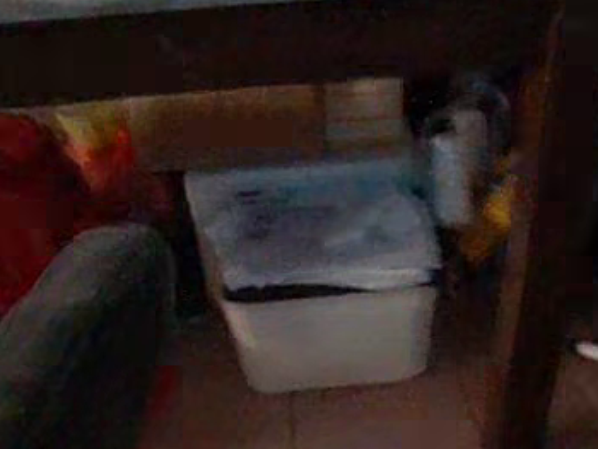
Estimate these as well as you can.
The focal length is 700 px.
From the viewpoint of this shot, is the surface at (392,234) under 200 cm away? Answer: Yes
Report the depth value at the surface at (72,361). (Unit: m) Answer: Approximately 0.070 m
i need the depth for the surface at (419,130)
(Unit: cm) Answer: Approximately 113.3 cm
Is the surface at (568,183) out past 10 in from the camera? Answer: Yes
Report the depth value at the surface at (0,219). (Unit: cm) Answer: Approximately 80.8 cm
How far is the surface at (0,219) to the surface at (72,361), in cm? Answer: Approximately 80.2 cm
